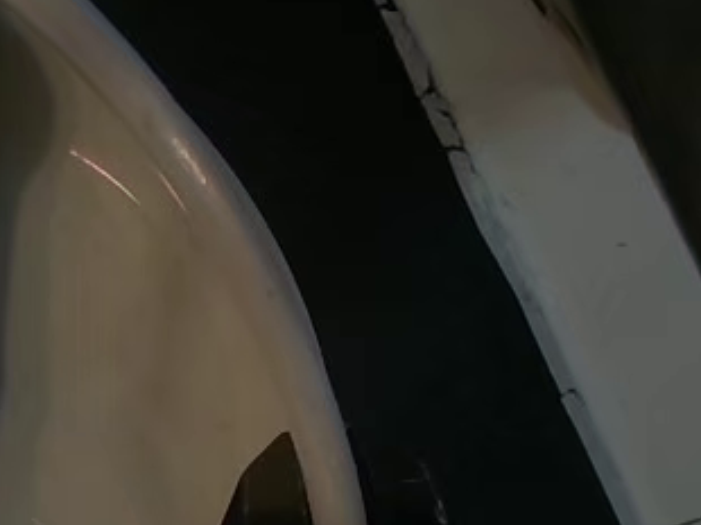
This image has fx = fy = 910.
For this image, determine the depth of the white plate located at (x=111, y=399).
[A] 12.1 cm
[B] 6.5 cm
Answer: [A] 12.1 cm
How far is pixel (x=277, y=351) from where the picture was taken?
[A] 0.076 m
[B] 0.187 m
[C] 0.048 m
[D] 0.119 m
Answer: [A] 0.076 m
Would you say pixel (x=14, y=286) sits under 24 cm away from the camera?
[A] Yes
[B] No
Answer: [A] Yes
